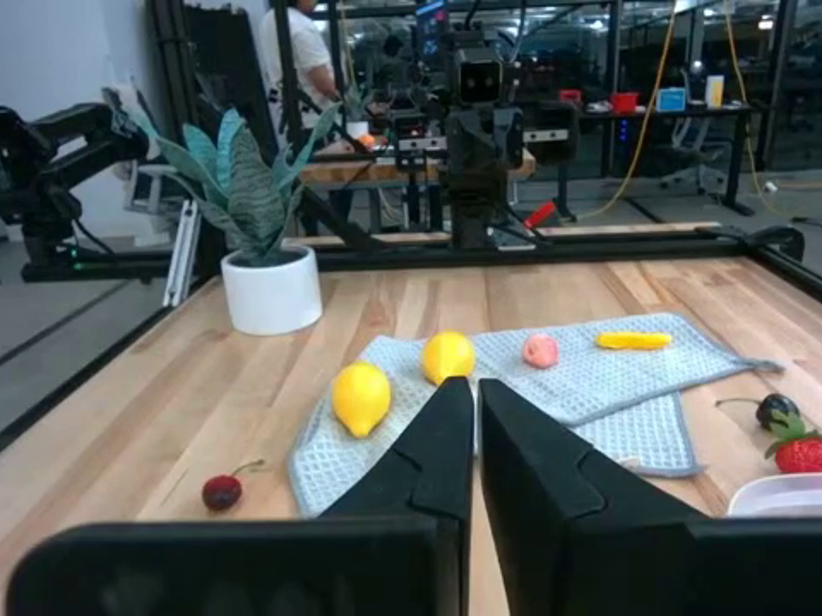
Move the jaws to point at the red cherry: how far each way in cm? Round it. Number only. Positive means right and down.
(-14, 17)
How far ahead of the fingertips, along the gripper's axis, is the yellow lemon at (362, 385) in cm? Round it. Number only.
26
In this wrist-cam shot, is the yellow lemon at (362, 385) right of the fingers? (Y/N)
N
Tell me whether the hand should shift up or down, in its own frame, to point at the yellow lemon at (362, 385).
down
